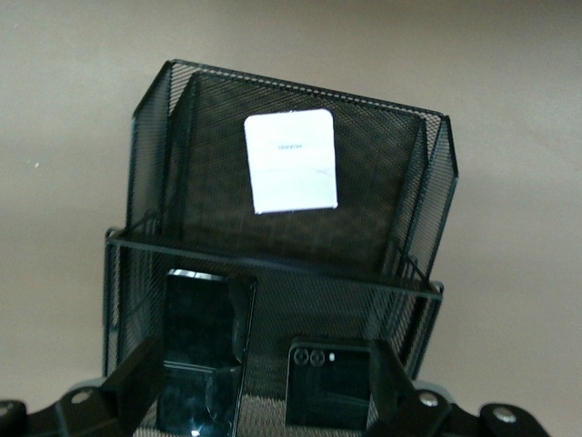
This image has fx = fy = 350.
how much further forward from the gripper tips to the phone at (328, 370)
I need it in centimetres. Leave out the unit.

11.5

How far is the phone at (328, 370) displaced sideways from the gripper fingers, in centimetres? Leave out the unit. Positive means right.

4.1

